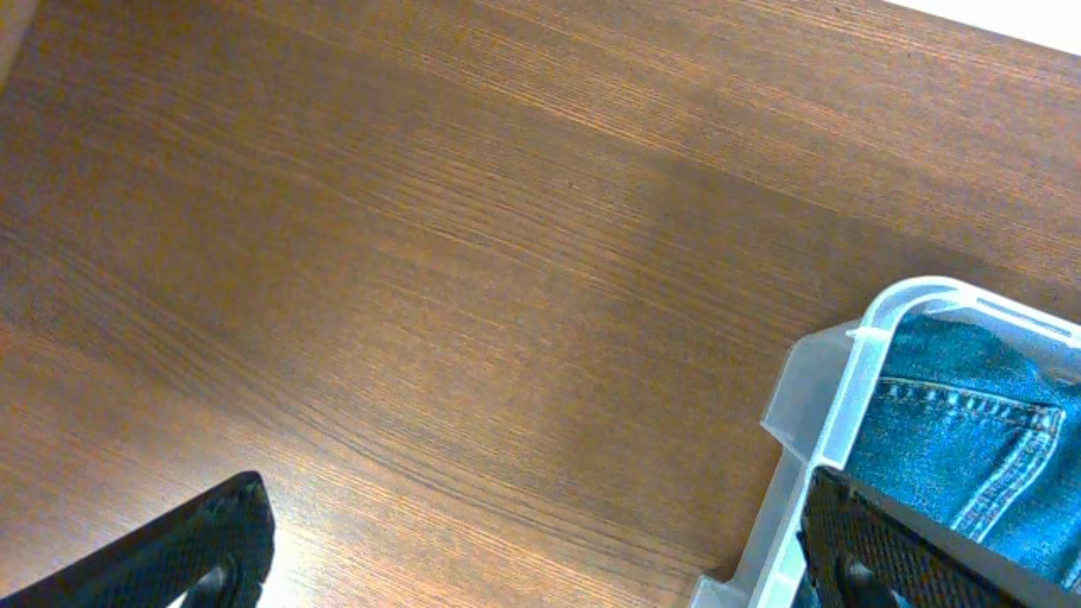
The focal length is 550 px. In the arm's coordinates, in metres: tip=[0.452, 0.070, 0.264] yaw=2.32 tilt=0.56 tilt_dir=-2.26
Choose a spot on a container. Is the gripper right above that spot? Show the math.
Container: pixel (823, 389)
Spot straight below the gripper: (574, 397)
Offset right in the picture ≈ 0.113 m
Offset up in the picture ≈ 0.012 m
Picture right, in the arm's axes = (cos(yaw), sin(yaw)) = (cos(2.32), sin(2.32)) = (-0.681, 0.732)
Picture up, in the arm's axes = (-sin(yaw), cos(yaw)) = (-0.732, -0.681)
Move = offset right * picture right + offset up * picture up = 0.113 * (-0.681, 0.732) + 0.012 * (-0.732, -0.681) = (-0.086, 0.075) m
Goal = tip + move = (0.452, 0.070) + (-0.086, 0.075) = (0.366, 0.145) m
Distance to move = sqrt((-0.086)^2 + 0.075^2) = 0.114 m
Lined up (within 0.02 m)? 0.114 >= 0.02, so no
